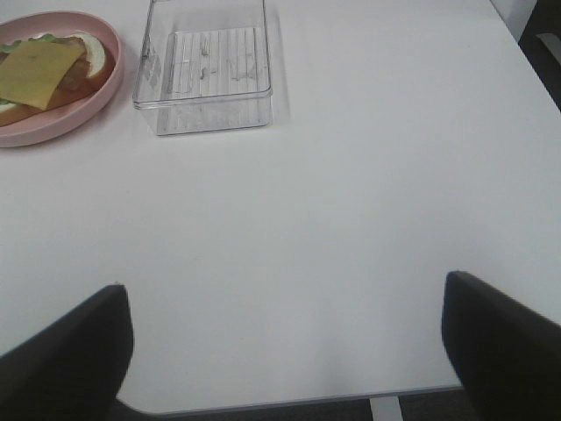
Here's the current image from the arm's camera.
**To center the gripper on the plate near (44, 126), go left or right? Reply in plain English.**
Left for the plate.

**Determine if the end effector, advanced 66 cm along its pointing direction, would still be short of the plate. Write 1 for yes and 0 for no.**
0

